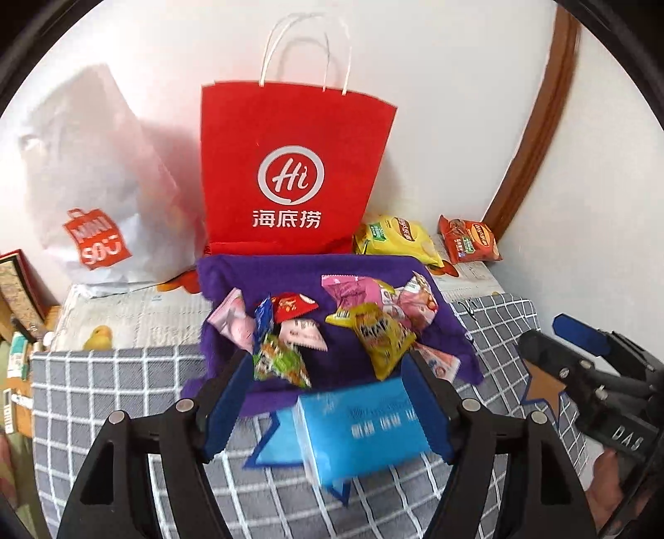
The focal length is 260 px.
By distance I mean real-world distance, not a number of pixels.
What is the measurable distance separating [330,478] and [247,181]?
1.096ft

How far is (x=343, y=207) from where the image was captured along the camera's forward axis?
35.4cm

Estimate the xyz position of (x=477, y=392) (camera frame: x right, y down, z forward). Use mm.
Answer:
(222, 156, 310)

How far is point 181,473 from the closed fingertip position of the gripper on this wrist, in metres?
0.095

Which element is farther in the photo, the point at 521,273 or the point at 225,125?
the point at 521,273

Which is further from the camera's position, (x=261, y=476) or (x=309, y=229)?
(x=309, y=229)

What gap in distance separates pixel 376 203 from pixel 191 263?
373 millimetres

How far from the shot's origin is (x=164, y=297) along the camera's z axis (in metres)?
0.317

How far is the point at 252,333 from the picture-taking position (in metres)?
0.279

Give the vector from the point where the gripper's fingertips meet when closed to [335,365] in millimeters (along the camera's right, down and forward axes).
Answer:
(10, 61, 173)

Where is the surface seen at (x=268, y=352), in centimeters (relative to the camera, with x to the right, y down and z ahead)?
(-5.8, 6.3, 24.1)

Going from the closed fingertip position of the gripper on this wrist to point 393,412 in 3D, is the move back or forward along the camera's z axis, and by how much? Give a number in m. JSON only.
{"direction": "forward", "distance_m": 0.088}

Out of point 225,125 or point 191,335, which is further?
point 191,335

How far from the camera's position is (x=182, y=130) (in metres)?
0.289

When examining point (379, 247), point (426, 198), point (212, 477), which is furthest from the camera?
point (426, 198)

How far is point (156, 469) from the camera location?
169mm

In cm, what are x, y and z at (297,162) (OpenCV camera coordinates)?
(-3.8, -15.6, 28.9)

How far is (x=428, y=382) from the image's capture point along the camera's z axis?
0.291 ft

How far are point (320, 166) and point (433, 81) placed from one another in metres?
0.298

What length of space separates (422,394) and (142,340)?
33.2cm

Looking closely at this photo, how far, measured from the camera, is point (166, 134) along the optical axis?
282mm

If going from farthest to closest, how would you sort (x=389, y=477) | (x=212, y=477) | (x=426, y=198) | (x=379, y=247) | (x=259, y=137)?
1. (x=426, y=198)
2. (x=379, y=247)
3. (x=259, y=137)
4. (x=389, y=477)
5. (x=212, y=477)

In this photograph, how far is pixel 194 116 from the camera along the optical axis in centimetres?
28.0

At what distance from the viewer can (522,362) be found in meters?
0.359

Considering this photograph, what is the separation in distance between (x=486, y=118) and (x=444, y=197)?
0.231 meters

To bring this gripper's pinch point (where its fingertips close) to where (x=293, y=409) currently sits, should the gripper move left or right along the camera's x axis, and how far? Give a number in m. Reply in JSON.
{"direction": "left", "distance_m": 0.036}

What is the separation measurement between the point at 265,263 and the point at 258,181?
4.72 inches
